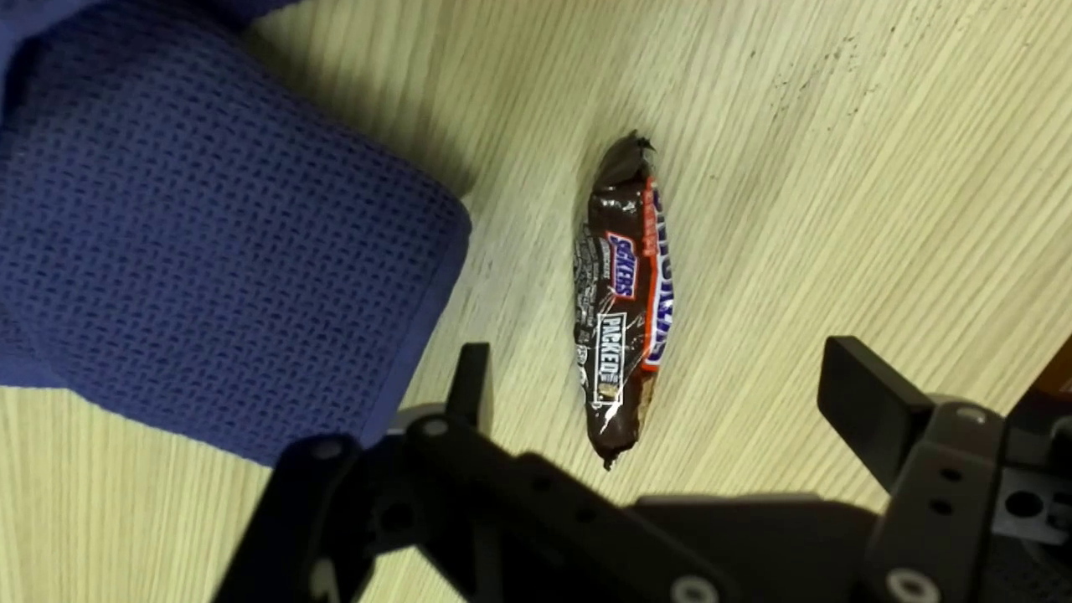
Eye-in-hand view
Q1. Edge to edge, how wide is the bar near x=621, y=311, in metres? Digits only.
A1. 0.034

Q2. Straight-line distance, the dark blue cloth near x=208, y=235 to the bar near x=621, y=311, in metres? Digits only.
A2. 0.132

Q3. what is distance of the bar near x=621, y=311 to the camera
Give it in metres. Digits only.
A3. 0.215

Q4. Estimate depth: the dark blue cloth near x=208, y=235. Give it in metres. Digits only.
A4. 0.181

